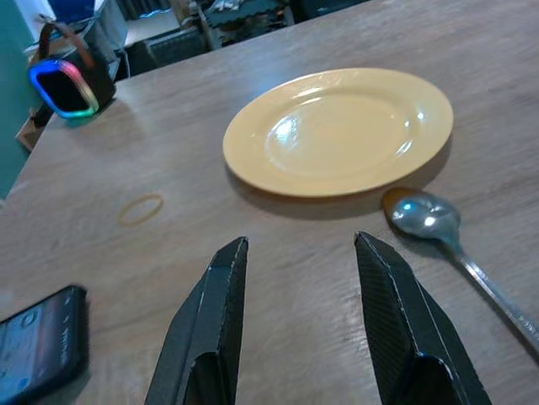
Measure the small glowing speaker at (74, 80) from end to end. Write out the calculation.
Physical size ≈ 12.9 cm
Edge pixels: (38, 45), (101, 107)
Apparent size = √((101 - 38)² + (107 - 45)²) = 88 px
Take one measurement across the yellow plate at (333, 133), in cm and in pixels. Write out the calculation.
Physical size ≈ 20.5 cm
Edge pixels: (223, 149), (452, 116)
Apparent size = √((452 - 223)² + (149 - 116)²) = 231 px
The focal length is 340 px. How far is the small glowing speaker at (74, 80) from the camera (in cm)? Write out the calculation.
Distance from the camera = focal length · physical size / apparent size = 340 · 12.9 / 88 = 49.8 cm
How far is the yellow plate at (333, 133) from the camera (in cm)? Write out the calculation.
Distance from the camera = focal length · physical size / apparent size = 340 · 20.5 / 231 = 30.2 cm
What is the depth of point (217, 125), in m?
0.41
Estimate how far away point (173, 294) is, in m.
0.24
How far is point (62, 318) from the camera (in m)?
0.23
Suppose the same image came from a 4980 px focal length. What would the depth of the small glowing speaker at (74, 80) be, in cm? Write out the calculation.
Distance from the camera = focal length · physical size / apparent size = 4980 · 12.9 / 88 = 730.0 cm
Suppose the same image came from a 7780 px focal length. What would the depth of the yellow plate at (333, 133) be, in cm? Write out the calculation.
Distance from the camera = focal length · physical size / apparent size = 7780 · 20.5 / 231 = 690.4 cm
